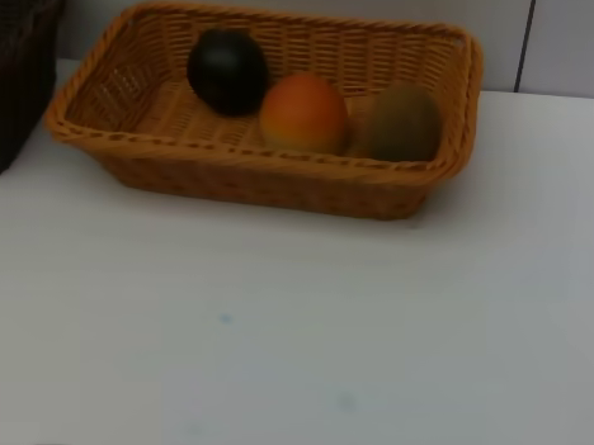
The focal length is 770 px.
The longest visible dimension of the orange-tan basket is 0.295 m.
